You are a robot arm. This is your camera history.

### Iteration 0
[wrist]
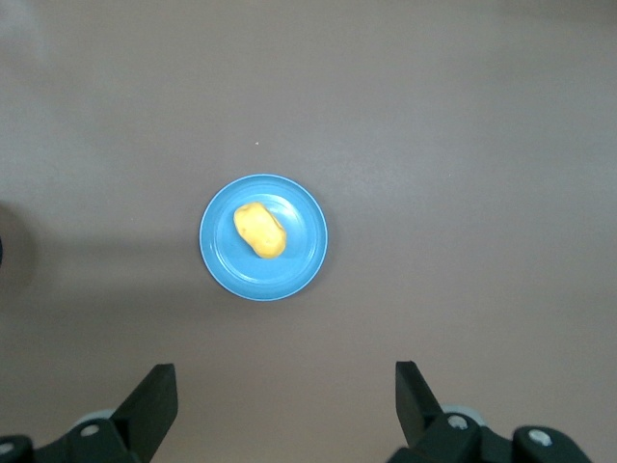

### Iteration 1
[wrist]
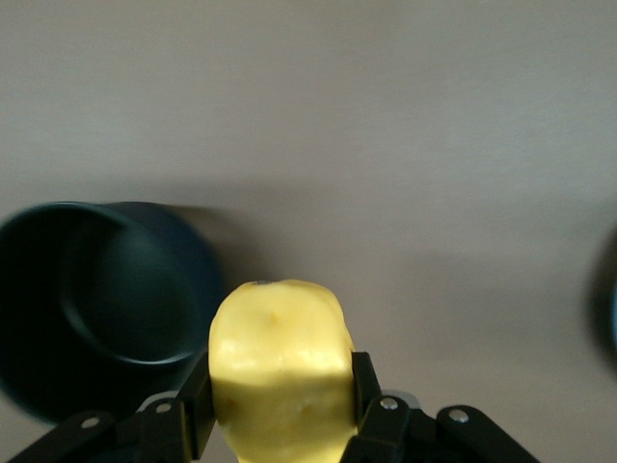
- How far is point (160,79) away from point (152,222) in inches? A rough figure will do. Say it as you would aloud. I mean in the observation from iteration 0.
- nine inches
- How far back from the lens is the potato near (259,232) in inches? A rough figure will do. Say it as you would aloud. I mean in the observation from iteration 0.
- twenty-one inches
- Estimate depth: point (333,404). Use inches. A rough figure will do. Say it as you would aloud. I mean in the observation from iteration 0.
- twenty-five inches
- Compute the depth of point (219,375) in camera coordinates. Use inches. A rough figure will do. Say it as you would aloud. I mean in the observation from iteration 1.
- five inches
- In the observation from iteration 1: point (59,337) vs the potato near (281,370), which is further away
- point (59,337)
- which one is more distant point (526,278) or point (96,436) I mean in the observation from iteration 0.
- point (526,278)
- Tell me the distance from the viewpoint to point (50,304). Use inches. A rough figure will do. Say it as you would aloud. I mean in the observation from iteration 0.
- twenty-three inches
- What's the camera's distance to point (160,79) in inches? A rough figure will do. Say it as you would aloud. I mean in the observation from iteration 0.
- twenty-two inches
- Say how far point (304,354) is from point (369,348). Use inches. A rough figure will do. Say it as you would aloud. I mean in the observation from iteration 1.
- nine inches
